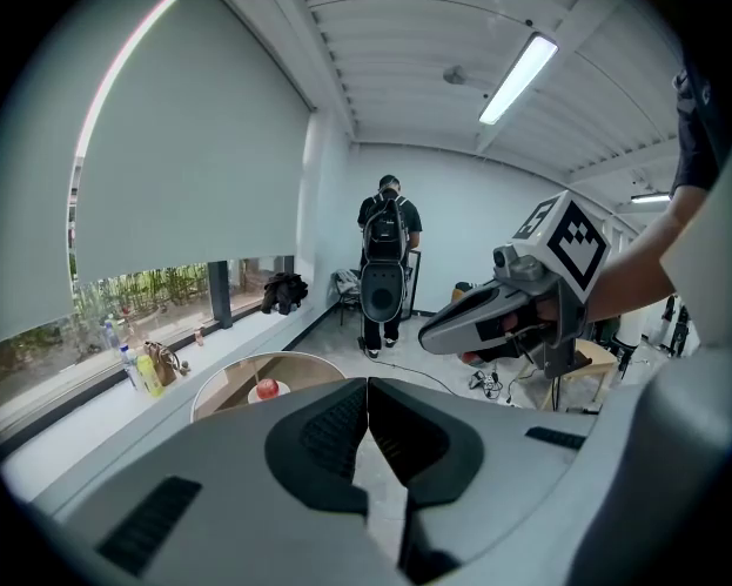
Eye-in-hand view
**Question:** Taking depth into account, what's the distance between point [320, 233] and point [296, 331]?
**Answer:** 3.9ft

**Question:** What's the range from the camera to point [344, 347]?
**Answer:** 6.3ft

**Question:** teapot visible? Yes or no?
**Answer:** No

